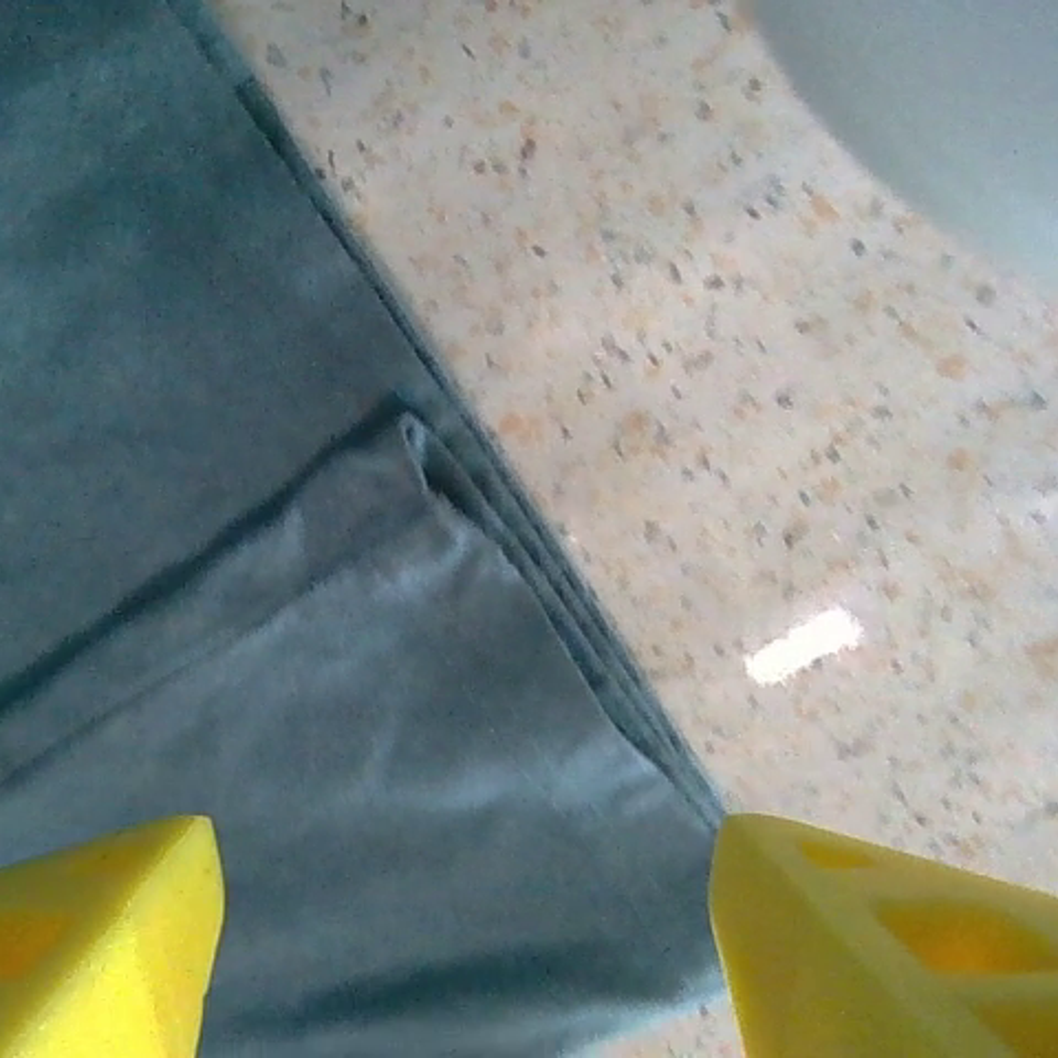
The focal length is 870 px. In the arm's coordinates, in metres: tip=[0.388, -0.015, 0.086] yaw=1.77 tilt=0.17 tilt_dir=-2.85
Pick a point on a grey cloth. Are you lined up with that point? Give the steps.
Grey cloth: pixel (76, 594)
Spot straight below the gripper: (469, 607)
Error right in the image ≈ -0.076 m
Error up in the image ≈ 0.003 m
Image right, in the arm's axes = (cos(yaw), sin(yaw)) = (cos(1.77), sin(1.77)) = (-0.198, 0.980)
Image up, in the arm's axes = (-sin(yaw), cos(yaw)) = (-0.980, -0.198)
Move = error right · image right + error up · image up = -0.076 · (-0.198, 0.980) + 0.003 · (-0.980, -0.198) = (0.012, -0.075) m
New position = tip + move = (0.388, -0.015) + (0.012, -0.075) = (0.400, -0.090) m
Distance to move = √(0.012² + (-0.075)²) = 0.076 m
Lined up (within 0.02 m)? 0.076 ≥ 0.02, so no
